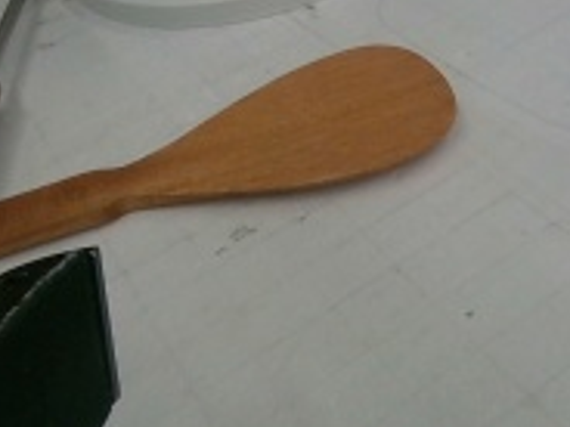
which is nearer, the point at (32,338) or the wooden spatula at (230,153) The point at (32,338)
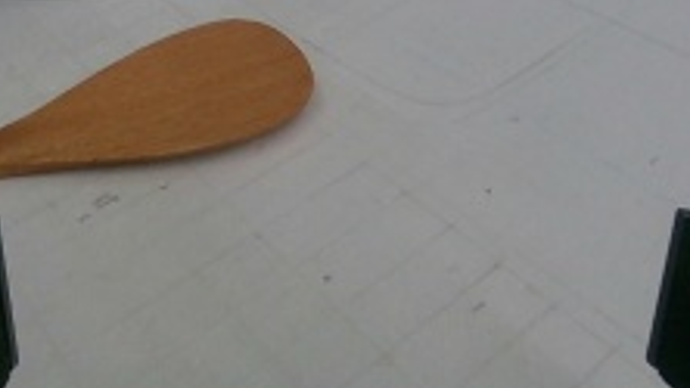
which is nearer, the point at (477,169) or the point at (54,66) The point at (477,169)
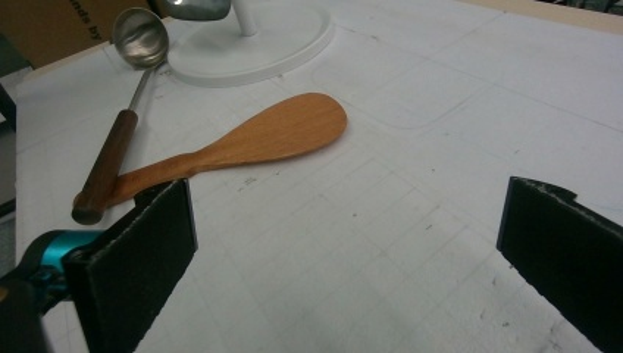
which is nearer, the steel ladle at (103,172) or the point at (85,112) The steel ladle at (103,172)
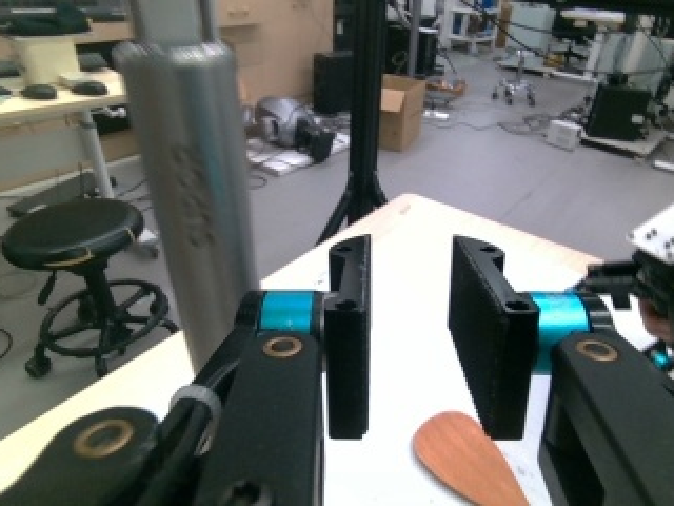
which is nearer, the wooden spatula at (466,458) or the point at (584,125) The wooden spatula at (466,458)
